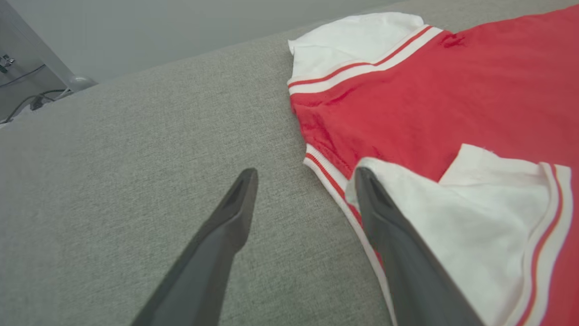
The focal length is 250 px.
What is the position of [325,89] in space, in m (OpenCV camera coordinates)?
(0.030, -0.060, 0.199)

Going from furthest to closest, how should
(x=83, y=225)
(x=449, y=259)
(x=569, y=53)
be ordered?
1. (x=569, y=53)
2. (x=83, y=225)
3. (x=449, y=259)

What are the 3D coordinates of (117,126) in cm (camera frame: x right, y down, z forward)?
(-15.3, -3.2, 22.1)

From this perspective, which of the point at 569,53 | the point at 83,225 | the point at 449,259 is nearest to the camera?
the point at 449,259

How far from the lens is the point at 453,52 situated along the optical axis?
21.4 centimetres

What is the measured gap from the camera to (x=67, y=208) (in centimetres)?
18.0

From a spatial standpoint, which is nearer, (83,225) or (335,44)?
(83,225)

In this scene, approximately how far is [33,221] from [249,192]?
0.644 feet

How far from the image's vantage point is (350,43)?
22.8cm

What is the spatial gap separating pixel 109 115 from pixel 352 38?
0.243 meters

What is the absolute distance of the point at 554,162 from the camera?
14.9 cm

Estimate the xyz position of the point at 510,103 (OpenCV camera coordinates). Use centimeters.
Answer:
(17.7, -4.8, 18.5)

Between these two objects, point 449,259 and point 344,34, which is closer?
point 449,259

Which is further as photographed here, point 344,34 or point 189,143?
point 344,34

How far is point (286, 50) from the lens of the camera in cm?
26.3

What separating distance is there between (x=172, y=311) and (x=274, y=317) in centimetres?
8.9

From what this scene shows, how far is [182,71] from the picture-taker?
10.38 inches

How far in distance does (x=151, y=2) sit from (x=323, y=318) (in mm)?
522

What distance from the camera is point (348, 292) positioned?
0.433ft

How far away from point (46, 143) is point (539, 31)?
0.499 metres

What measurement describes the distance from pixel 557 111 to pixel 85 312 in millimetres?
355

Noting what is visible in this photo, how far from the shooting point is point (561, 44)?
0.221 meters

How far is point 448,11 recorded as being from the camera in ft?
0.921
